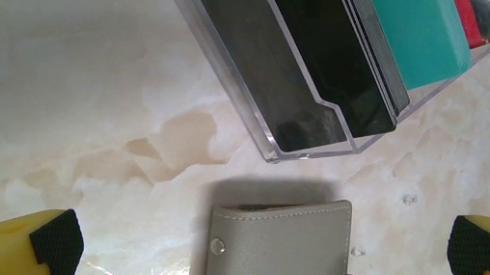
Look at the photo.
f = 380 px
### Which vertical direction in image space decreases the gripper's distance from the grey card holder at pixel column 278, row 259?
down

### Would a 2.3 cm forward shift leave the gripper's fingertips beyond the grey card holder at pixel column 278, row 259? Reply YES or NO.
NO

